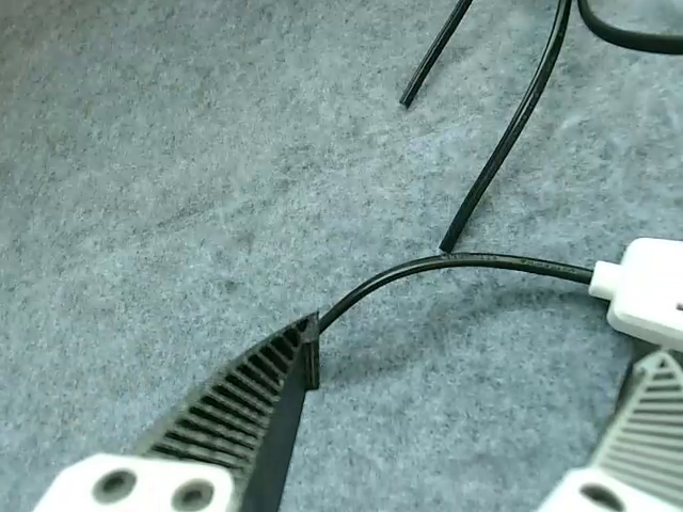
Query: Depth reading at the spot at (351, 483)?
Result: 6.8in.
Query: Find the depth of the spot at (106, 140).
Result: 10.5in.
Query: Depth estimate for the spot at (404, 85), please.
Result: 8.2in.
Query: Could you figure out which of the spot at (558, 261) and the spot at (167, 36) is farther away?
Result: The spot at (167, 36).
